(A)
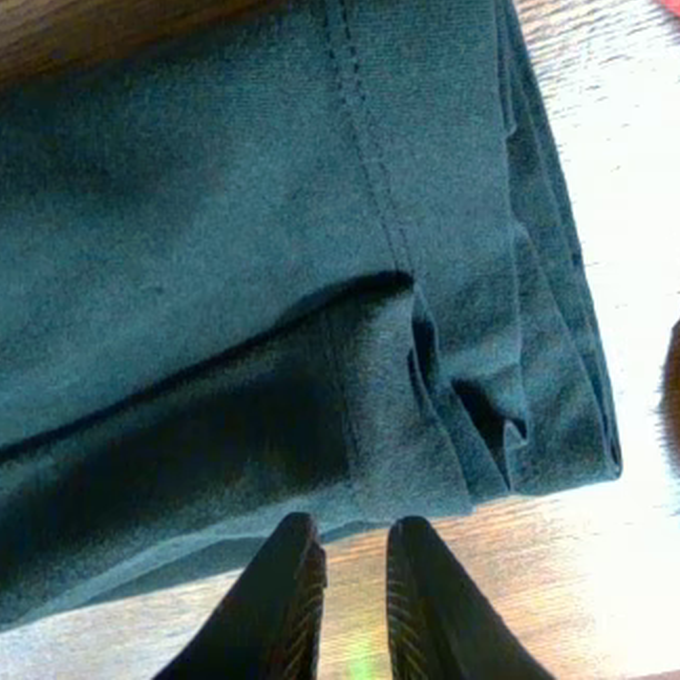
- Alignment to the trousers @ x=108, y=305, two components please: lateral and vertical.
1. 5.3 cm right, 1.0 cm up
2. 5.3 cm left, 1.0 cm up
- 2
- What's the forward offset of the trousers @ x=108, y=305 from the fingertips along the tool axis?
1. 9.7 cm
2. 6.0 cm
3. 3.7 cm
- 2
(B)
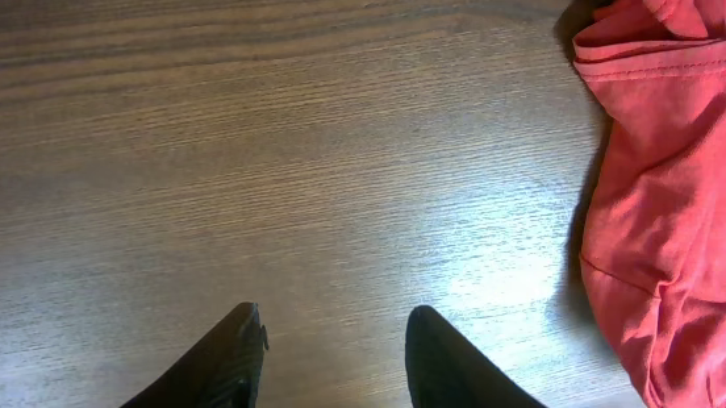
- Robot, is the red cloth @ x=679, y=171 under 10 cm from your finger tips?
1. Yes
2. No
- 2
